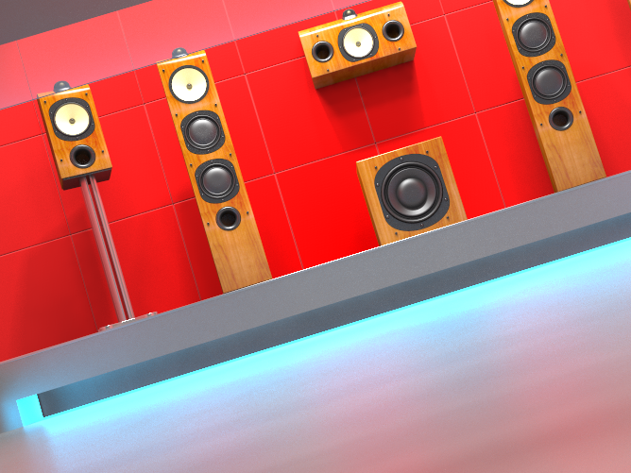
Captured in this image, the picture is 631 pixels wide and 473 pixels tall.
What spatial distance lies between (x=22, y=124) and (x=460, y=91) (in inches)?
82.2

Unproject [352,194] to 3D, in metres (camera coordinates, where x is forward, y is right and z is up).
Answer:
(3.96, 0.18, 0.20)

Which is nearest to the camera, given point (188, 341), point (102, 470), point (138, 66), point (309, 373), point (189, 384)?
point (138, 66)

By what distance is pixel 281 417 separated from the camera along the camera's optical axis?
126 cm

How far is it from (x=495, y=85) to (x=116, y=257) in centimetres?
191

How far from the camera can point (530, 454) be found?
0.63m

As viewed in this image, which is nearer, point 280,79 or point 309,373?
point 309,373

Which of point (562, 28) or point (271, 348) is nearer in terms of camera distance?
point (271, 348)

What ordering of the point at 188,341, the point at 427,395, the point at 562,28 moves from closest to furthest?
the point at 427,395
the point at 188,341
the point at 562,28

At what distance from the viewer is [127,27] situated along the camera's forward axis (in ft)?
2.80

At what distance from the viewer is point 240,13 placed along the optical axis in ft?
2.96

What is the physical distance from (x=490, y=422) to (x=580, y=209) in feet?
8.16

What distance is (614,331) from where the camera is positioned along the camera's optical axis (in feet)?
3.55

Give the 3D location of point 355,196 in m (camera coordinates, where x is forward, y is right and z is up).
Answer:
(3.95, 0.19, 0.19)

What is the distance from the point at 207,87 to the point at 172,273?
3.18 feet

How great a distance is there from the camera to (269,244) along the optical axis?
3.97 meters

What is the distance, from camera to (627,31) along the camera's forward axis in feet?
12.8

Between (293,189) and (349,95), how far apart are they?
1.71 ft

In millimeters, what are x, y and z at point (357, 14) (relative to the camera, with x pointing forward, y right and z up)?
(3800, 192, 1015)

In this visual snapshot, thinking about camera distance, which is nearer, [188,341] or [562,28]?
[188,341]

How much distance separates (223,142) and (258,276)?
22.4 inches

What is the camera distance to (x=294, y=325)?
3354 mm

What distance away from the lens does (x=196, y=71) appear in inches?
137
